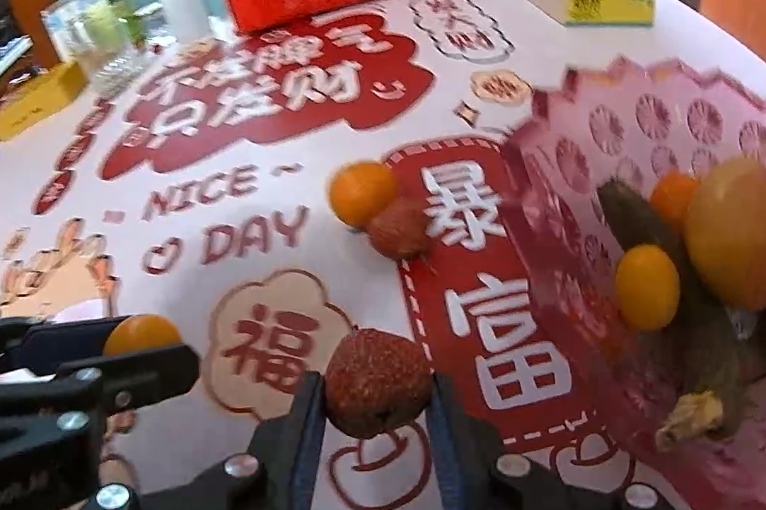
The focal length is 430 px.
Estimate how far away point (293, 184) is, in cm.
27.9
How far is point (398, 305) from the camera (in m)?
0.213
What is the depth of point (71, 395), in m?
0.083
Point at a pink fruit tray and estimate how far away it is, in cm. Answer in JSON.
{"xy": [692, 110], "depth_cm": 20.5}
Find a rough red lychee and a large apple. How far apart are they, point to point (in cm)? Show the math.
Rough red lychee: at (378, 383), depth: about 11.1 cm
Large apple: at (745, 234), depth: about 12.0 cm
Difference in the image plane: about 14.8 cm
Depth difference = 12.0 - 11.1 = 0.9 cm
Total distance = sqrt(difference in the image plane^2 + depth difference^2) = sqrt(14.8^2 + 0.9^2) = 14.8 cm
